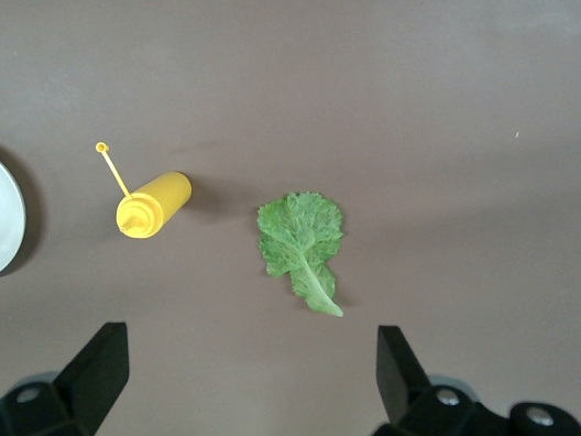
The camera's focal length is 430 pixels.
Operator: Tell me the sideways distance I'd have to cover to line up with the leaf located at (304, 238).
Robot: 4.0cm to the right
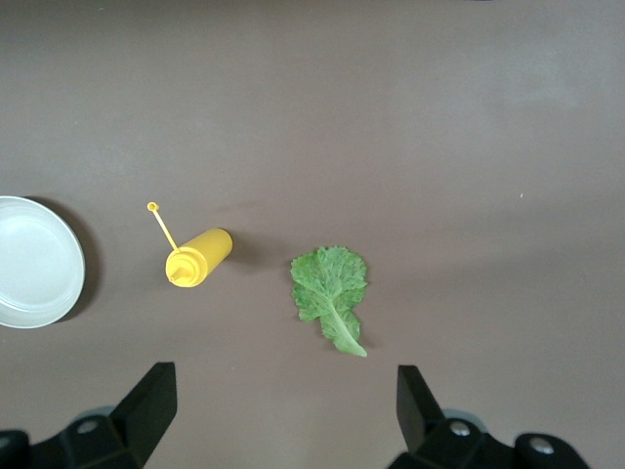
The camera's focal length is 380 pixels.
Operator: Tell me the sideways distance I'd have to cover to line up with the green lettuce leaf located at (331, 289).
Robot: 3.8cm to the right
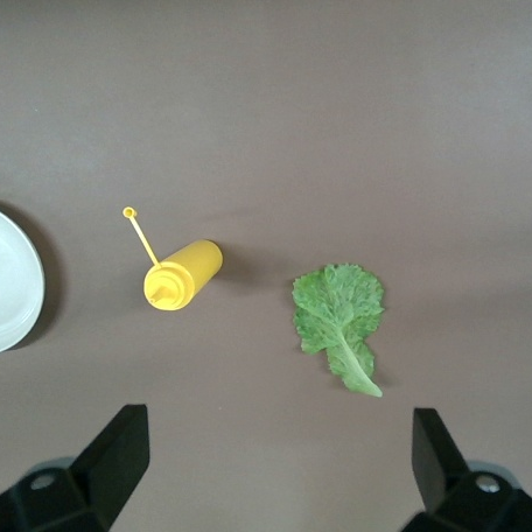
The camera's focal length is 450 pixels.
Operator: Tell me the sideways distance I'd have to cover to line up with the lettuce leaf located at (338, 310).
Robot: 4.4cm to the right
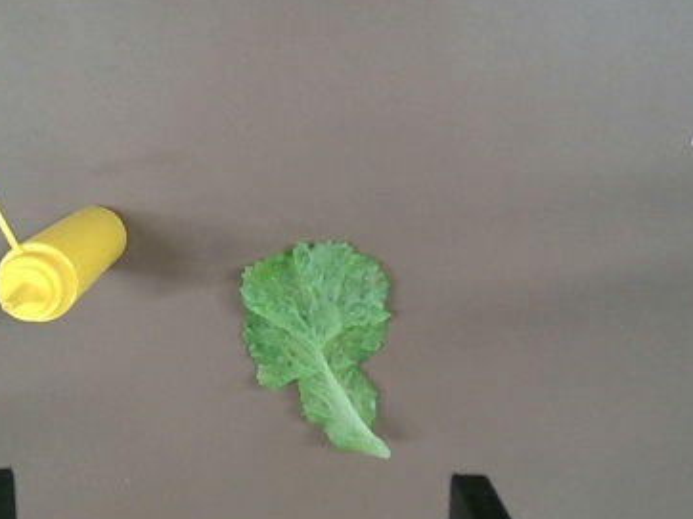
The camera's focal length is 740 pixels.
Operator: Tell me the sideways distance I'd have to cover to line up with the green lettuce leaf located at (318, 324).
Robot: 3.7cm to the right
